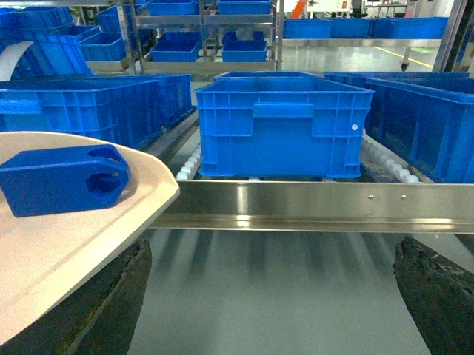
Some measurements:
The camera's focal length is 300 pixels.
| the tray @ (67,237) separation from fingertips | 20.6 cm |
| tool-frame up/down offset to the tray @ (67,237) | 8.8 cm down |
